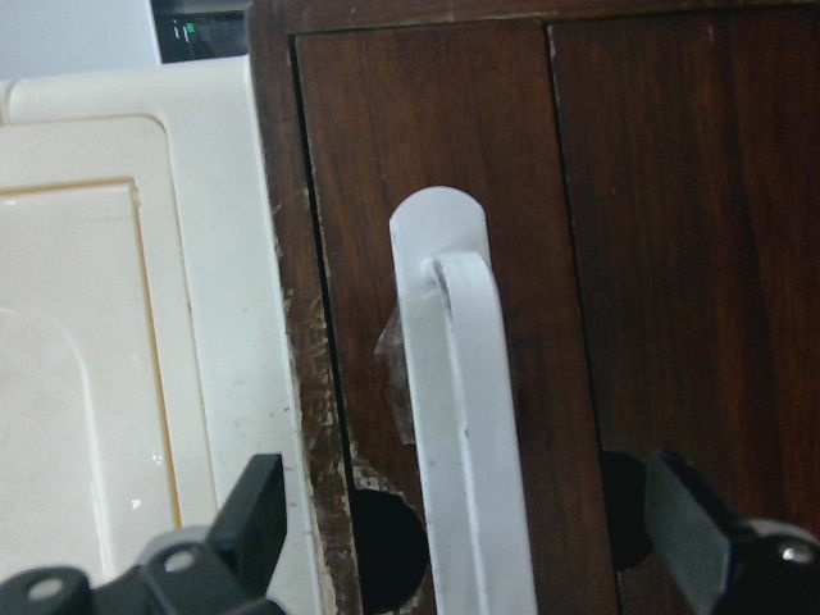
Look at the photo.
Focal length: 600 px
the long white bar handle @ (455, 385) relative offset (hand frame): Left: 0.2 cm, then up: 2.0 cm, then back: 0.4 cm.
